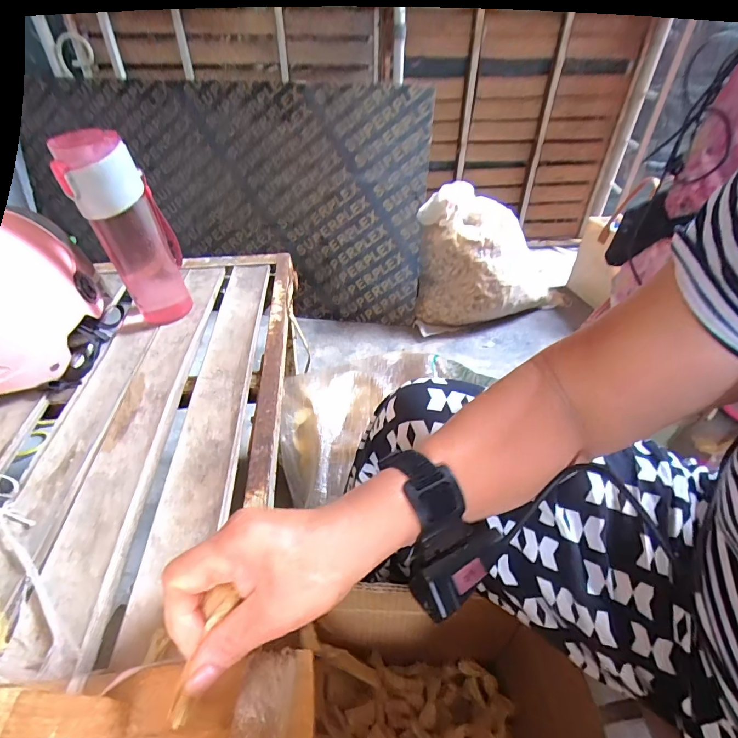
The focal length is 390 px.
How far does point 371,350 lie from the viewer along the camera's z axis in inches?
46.72

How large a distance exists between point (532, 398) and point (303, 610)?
0.672ft

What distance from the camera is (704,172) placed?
2.076 ft

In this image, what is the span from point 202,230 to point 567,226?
1764 mm

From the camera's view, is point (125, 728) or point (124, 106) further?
point (124, 106)

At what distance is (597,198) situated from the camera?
1987 mm

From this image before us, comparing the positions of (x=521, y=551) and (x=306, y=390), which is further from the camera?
(x=306, y=390)

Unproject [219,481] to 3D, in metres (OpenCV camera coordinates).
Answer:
(-0.137, 0.102, 0.360)

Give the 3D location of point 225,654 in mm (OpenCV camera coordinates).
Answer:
(-77, 153, 211)

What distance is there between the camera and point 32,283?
0.429m

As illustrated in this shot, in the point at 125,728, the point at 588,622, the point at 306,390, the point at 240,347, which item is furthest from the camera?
the point at 306,390

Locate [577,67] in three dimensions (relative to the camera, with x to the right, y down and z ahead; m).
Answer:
(0.929, -1.348, 1.759)

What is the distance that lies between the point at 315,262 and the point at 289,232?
11.4 cm

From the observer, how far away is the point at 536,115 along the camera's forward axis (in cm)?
171.4

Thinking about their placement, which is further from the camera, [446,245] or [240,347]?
[446,245]

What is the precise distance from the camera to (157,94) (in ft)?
3.575

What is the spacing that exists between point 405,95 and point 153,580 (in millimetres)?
1261

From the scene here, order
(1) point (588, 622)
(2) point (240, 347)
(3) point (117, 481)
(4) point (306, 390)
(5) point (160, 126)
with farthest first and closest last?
(5) point (160, 126) → (4) point (306, 390) → (2) point (240, 347) → (3) point (117, 481) → (1) point (588, 622)

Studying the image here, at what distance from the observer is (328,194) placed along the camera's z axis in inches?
45.33

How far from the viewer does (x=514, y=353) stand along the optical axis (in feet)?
3.821

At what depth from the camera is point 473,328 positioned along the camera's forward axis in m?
1.285

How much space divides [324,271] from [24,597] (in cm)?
105.9

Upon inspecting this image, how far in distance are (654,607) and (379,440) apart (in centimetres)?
24.9
